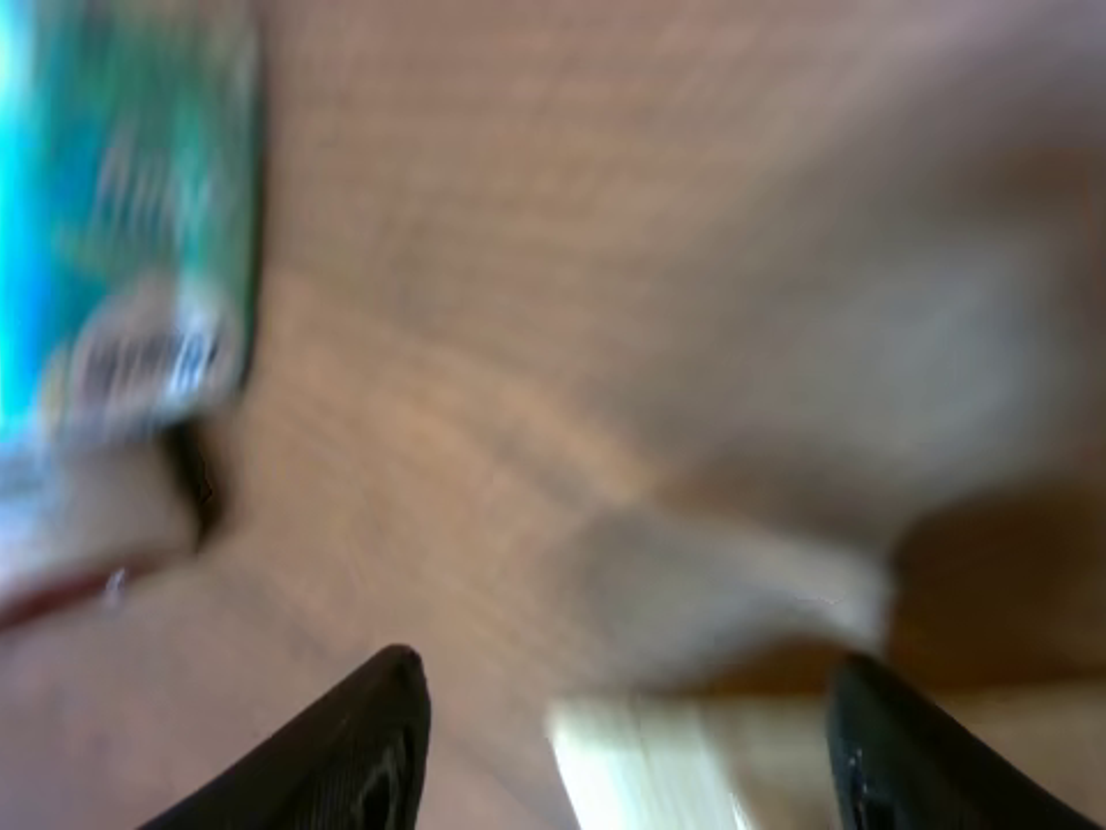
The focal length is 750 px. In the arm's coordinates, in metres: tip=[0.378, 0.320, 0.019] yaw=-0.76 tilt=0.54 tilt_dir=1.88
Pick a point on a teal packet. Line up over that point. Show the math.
Teal packet: at (84, 100)
Going straight down, the gripper lands at: (712, 606)
Offset right in the image ≈ -0.095 m
Offset up in the image ≈ 0.078 m
Image right, in the arm's axes = (cos(yaw), sin(yaw)) = (cos(-0.76), sin(-0.76)) = (0.725, -0.689)
Image up, in the arm's axes = (-sin(yaw), cos(yaw)) = (0.689, 0.725)
Move = offset right · image right + offset up · image up = -0.095 · (0.725, -0.689) + 0.078 · (0.689, 0.725) = (-0.015, 0.122) m
Goal = tip + move = (0.378, 0.320) + (-0.015, 0.122) = (0.363, 0.442) m
Length of the move = √((-0.015)² + 0.122²) = 0.123 m
Already lined up (within 0.02 m)? 0.123 ≥ 0.02, so no
